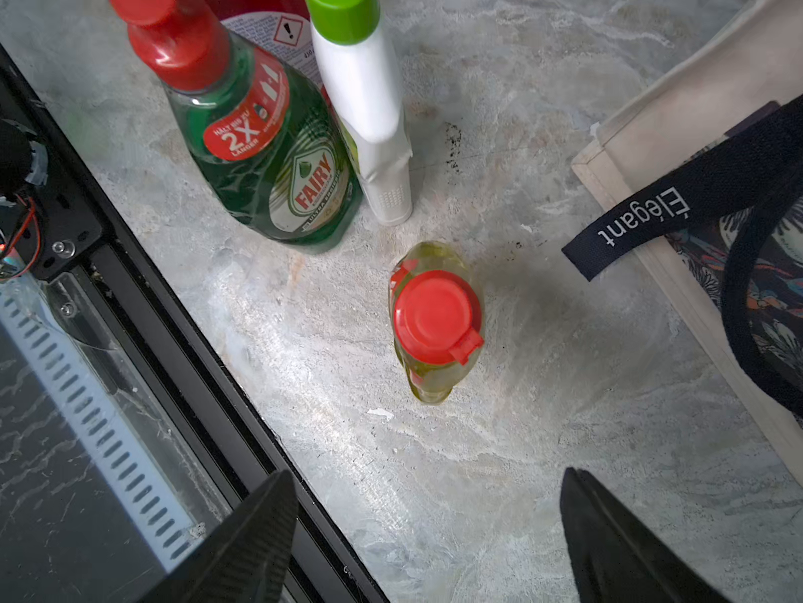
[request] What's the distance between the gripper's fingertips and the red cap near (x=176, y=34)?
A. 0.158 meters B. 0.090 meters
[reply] A.
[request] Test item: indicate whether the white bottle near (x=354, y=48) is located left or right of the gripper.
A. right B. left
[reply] B.
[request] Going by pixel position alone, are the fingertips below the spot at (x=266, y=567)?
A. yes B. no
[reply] B.
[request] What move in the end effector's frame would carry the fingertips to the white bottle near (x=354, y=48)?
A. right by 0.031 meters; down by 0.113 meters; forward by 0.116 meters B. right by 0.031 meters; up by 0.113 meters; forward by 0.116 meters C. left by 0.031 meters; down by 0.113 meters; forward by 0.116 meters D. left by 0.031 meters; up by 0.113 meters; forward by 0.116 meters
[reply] D.
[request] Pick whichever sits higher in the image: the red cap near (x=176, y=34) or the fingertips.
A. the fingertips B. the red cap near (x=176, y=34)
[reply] B.
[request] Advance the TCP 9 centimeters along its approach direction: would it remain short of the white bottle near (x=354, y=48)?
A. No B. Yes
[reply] B.
